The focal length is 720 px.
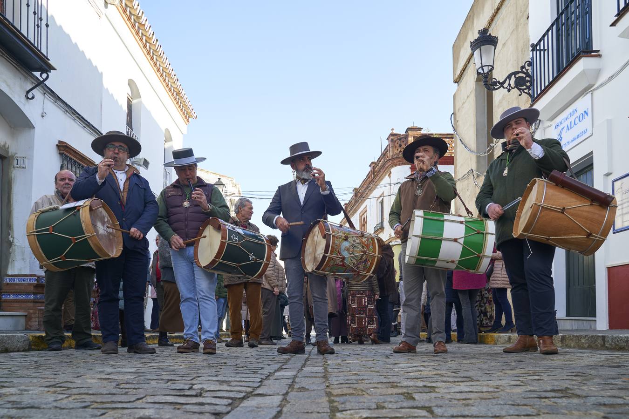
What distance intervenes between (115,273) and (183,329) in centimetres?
202

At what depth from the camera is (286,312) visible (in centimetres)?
2273

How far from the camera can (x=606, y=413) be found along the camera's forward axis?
2770mm

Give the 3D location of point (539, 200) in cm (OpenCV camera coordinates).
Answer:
(173, -7, 555)

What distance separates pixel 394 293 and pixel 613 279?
3.27m

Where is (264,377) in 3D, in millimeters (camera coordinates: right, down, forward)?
(-307, 1030, 4422)

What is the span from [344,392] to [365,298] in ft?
25.4

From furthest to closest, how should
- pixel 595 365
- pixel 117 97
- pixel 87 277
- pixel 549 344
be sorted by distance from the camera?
pixel 117 97 → pixel 87 277 → pixel 549 344 → pixel 595 365

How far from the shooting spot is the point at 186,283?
722 centimetres

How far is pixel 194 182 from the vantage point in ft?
24.4

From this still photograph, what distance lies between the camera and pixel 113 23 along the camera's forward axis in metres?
17.6

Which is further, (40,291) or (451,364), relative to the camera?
(40,291)

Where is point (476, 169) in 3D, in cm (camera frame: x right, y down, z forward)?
(395, -98, 1761)

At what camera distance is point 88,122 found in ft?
47.6

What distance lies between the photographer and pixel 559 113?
465 inches

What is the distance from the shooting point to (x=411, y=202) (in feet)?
23.2

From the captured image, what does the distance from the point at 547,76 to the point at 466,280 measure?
4.27 meters

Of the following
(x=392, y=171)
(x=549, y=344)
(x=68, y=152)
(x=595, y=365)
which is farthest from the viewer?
(x=392, y=171)

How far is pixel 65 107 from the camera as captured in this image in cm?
1315

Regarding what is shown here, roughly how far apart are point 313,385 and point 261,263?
3419 mm

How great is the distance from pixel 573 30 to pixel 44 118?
8671 millimetres

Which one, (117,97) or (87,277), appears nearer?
(87,277)

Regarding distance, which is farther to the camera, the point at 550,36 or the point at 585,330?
the point at 550,36
